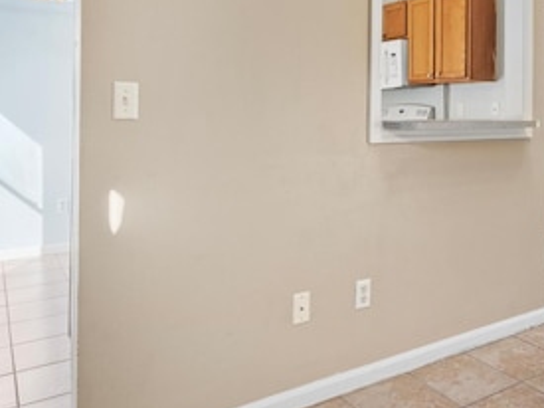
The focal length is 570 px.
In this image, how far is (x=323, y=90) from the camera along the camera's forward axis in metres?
2.33

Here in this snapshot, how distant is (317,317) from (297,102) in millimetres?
903

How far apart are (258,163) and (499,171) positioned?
1377 mm

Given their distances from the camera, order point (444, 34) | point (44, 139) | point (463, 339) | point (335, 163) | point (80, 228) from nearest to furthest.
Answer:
1. point (80, 228)
2. point (335, 163)
3. point (463, 339)
4. point (444, 34)
5. point (44, 139)

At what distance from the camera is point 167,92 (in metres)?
2.06

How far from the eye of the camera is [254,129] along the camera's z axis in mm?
2223

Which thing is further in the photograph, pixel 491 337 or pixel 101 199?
pixel 491 337

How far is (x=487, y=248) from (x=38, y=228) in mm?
3854

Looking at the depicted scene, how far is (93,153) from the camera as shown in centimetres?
199

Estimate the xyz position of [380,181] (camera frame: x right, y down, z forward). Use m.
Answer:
(0.49, -0.10, 2.52)

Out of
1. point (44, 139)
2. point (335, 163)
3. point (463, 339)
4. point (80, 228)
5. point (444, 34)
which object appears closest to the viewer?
point (80, 228)

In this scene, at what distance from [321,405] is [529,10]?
2224 millimetres

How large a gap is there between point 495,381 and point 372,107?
1.35 metres

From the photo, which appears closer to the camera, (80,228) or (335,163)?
(80,228)

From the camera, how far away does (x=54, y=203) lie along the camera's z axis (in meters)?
5.33

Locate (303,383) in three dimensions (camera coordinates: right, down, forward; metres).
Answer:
(0.15, 0.72, 2.48)

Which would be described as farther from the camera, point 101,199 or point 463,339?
point 463,339

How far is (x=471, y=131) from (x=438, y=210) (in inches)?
16.8

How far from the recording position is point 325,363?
8.24 ft

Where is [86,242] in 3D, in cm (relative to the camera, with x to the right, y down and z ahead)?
(-57, 11, 203)

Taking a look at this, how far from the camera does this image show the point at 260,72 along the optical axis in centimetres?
220

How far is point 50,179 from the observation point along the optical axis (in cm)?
527

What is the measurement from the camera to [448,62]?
147 inches
